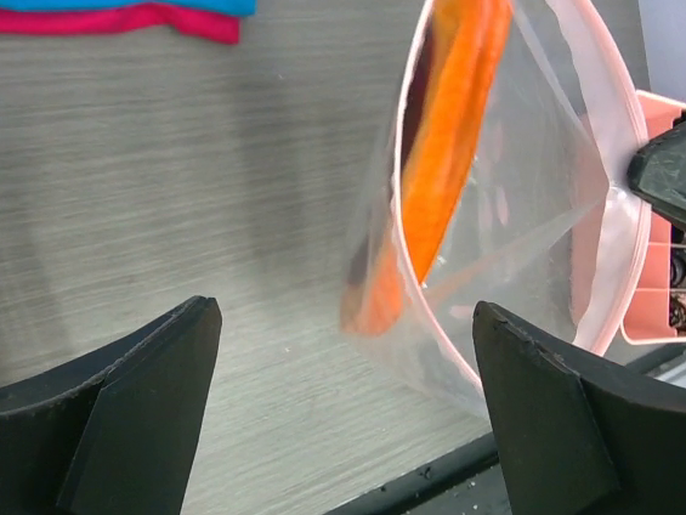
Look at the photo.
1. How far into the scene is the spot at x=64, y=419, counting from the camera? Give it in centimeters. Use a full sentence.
The distance between the camera and the spot at x=64, y=419 comes out to 6.9 centimeters.
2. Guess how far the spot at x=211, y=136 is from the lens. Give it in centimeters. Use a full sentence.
The camera is separated from the spot at x=211, y=136 by 43.7 centimeters.
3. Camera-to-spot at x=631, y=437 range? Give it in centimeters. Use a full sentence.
The camera is separated from the spot at x=631, y=437 by 6.4 centimeters.
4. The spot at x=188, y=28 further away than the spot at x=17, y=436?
Yes.
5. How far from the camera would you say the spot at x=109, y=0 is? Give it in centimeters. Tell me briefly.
The depth at the spot at x=109, y=0 is 38.1 centimeters.
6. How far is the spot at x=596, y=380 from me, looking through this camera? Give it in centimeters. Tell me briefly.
The spot at x=596, y=380 is at a depth of 8.0 centimeters.
